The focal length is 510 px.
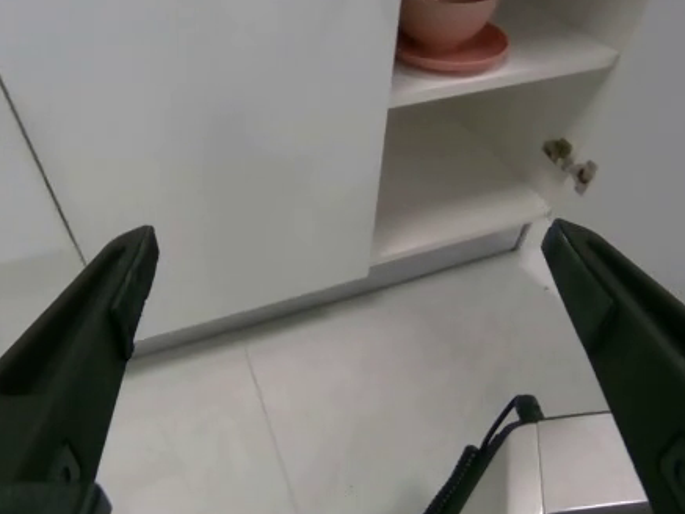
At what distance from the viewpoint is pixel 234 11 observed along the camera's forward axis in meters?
0.48

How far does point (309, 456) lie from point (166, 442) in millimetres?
205

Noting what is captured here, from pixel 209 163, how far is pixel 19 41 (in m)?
0.21

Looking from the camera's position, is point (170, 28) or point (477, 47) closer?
point (170, 28)

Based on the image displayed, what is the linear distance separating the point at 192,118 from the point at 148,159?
0.214ft

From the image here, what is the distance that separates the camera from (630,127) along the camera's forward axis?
0.78 meters

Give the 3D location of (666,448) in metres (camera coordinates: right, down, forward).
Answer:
(0.055, 0.032, 0.088)

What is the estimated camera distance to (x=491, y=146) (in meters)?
1.02

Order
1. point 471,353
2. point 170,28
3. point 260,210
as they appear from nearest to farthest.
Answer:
point 170,28 → point 260,210 → point 471,353

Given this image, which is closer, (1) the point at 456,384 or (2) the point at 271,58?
(2) the point at 271,58

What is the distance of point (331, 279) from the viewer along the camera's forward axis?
0.78 m

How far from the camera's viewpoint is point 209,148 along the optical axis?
56.1 centimetres

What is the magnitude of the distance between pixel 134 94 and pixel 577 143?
26.95 inches

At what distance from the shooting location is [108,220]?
575 millimetres

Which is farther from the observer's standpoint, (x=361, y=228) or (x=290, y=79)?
(x=361, y=228)

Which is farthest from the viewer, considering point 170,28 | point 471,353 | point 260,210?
point 471,353

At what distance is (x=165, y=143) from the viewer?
1.770ft

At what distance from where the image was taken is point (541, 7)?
0.84 metres

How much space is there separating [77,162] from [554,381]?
0.75m

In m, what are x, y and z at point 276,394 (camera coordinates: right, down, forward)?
(-0.101, 0.212, 0.788)

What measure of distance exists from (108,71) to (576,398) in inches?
30.76

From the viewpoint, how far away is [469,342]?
880 millimetres

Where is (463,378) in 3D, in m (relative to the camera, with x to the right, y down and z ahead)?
(0.192, 0.194, 0.829)
